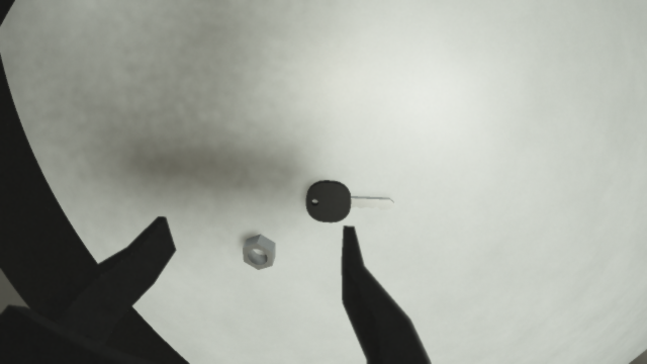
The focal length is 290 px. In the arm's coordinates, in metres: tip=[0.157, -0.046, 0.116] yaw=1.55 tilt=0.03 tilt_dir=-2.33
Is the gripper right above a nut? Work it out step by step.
Nut: pixel (256, 257)
Going straight down, the gripper lands at: (275, 185)
Error right in the picture ≈ -0.017 m
Error up in the picture ≈ -0.051 m
Picture right, in the arm's axes = (cos(yaw), sin(yaw)) = (cos(1.55), sin(1.55)) = (0.021, 1.000)
Picture up, in the arm's axes = (-sin(yaw), cos(yaw)) = (-1.000, 0.021)
Move = error right * picture right + error up * picture up = -0.017 * (0.021, 1.000) + (-0.051) * (-1.000, 0.021) = (0.051, -0.018) m
Goal = tip + move = (0.157, -0.046) + (0.051, -0.018) = (0.208, -0.064) m
Distance to move = sqrt(0.051^2 + (-0.018)^2) = 0.054 m
Lined up (within 0.02 m)? 0.054 >= 0.02, so no
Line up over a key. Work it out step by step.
Key: pixel (338, 201)
Going straight down, the gripper lands at: (275, 185)
Error right in the picture ≈ 0.035 m
Error up in the picture ≈ -0.007 m
Picture right, in the arm's axes = (cos(yaw), sin(yaw)) = (cos(1.55), sin(1.55)) = (0.021, 1.000)
Picture up, in the arm's axes = (-sin(yaw), cos(yaw)) = (-1.000, 0.021)
Move = error right * picture right + error up * picture up = 0.035 * (0.021, 1.000) + (-0.007) * (-1.000, 0.021) = (0.008, 0.035) m
Goal = tip + move = (0.157, -0.046) + (0.008, 0.035) = (0.165, -0.011) m
Distance to move = sqrt(0.008^2 + 0.035^2) = 0.036 m
Already lined up (within 0.02 m)? 0.036 >= 0.02, so no
